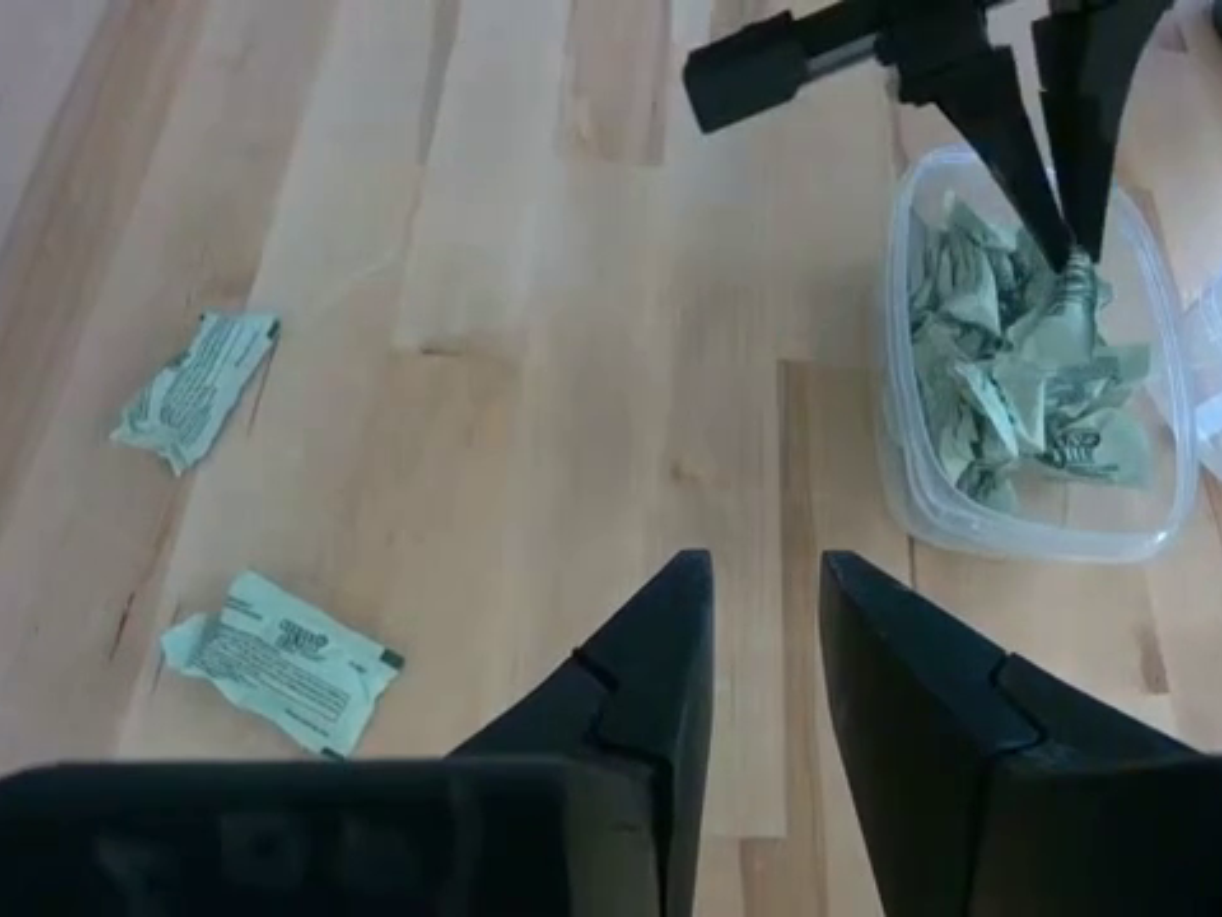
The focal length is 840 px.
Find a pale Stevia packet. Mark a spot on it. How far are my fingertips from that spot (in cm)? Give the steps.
Where the fingertips would meet: at (788, 595), depth ≈ 10.9 cm
Pale Stevia packet: at (299, 671), depth ≈ 22.0 cm
Forward = object depth - fingertip depth = 22.0 - 10.9 = 11.1 cm
Right of the fingertips ≈ -11.9 cm
Down from the fingertips ≈ 3.9 cm
Straight-line distance = sqrt(forward^2 + right^2 + down^2) = sqrt(11.1^2 + (-11.9)^2 + 3.9^2) = 16.7 cm
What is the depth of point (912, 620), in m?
0.085
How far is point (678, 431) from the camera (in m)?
0.277
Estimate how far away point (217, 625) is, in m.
0.217
